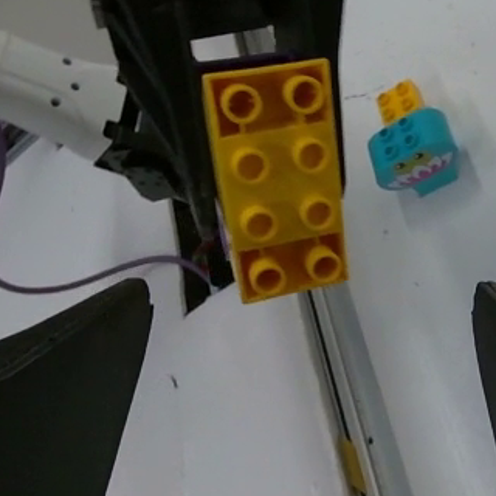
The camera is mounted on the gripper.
side shift to align with the yellow-orange lego at column 276, row 175:
Left by 0.3 inches.
fingertip advance needed to reach the yellow-orange lego at column 276, row 175:
1.1 inches.
